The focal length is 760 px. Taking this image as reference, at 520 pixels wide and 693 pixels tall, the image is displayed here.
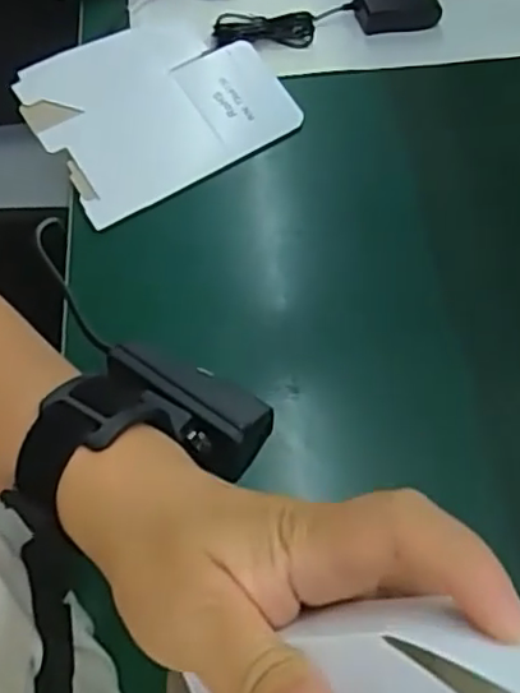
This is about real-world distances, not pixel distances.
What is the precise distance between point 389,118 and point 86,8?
310 millimetres

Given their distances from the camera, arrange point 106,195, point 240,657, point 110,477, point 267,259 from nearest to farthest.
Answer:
1. point 240,657
2. point 110,477
3. point 106,195
4. point 267,259

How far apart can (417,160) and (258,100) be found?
14.1cm

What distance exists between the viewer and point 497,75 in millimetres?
625

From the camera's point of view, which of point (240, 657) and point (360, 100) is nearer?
point (240, 657)

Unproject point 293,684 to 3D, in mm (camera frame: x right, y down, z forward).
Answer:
(8, 77, 197)

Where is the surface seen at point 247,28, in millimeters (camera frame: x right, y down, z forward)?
(-12, -278, 626)

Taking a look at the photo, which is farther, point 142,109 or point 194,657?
point 142,109

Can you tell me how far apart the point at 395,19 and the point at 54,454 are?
52.8cm

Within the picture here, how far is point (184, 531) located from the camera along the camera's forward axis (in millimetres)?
230

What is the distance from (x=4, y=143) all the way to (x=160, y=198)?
2.018ft

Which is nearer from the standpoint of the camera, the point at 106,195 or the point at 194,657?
the point at 194,657

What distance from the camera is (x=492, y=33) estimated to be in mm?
645

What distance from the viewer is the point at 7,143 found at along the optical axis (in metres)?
1.082

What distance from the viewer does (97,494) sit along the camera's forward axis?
26.0 centimetres

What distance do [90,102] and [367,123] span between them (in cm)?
23.0

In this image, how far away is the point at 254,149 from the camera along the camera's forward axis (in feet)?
1.947

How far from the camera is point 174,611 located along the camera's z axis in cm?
22.1

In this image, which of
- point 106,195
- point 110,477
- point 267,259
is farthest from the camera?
point 267,259

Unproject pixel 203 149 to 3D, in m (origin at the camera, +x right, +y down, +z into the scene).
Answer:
(-0.045, -0.156, 0.583)

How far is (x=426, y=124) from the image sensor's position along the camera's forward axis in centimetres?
61.0

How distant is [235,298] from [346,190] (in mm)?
133

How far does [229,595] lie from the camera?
21.7cm
